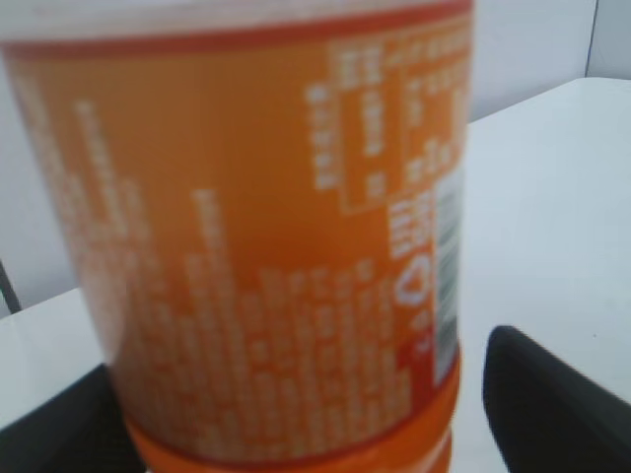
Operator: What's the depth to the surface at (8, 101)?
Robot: 0.286 meters.
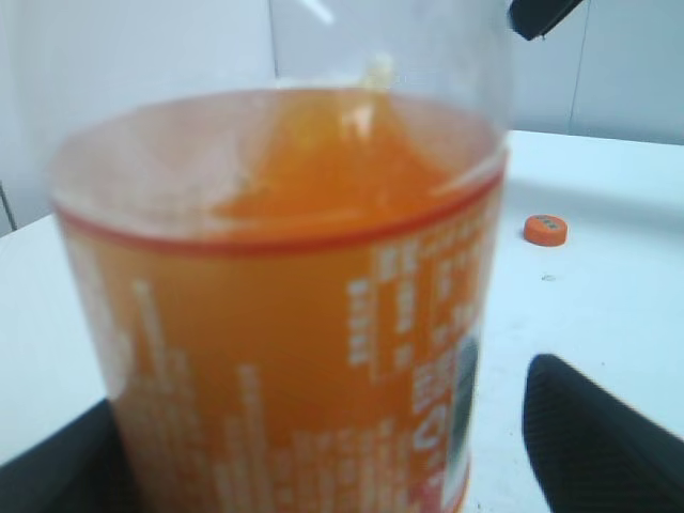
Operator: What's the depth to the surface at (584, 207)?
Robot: 0.395 meters.
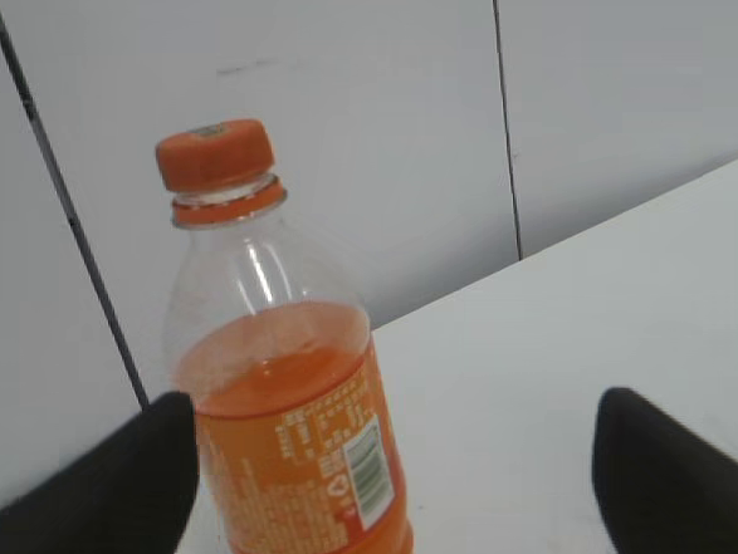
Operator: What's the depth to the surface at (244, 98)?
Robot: 0.446 meters.
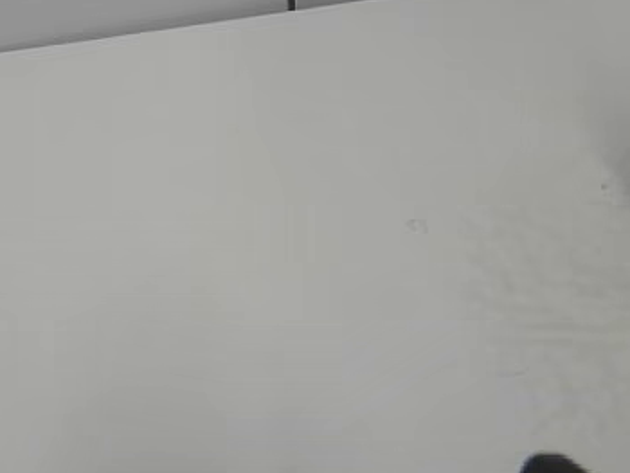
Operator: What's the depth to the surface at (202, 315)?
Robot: 0.487 meters.
